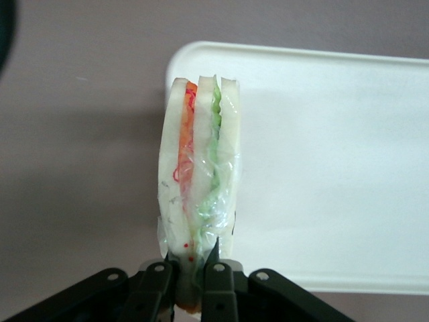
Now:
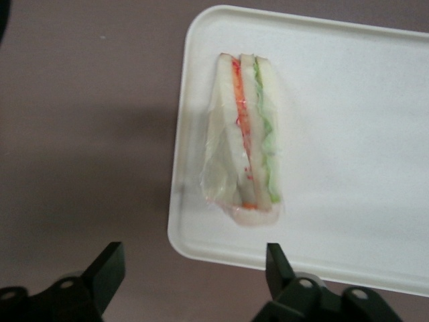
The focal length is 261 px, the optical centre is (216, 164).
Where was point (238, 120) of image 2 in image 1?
moved
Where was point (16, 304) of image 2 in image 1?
on the gripper
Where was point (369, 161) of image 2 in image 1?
[353, 175]
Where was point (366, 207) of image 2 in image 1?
[354, 218]
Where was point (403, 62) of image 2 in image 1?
[375, 83]
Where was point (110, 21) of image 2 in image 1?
[90, 63]
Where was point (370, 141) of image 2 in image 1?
[353, 157]
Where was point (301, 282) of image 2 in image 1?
on the gripper
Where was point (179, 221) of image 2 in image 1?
hidden
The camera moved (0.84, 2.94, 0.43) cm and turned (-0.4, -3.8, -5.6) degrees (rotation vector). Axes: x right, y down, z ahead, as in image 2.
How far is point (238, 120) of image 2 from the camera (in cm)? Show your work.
In image 1: it moved, so can't triangulate
Depth by eye ~ 25.9 cm
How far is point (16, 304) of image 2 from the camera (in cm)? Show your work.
In image 1: it moves with the camera, so can't triangulate
Depth by eye ~ 9.4 cm
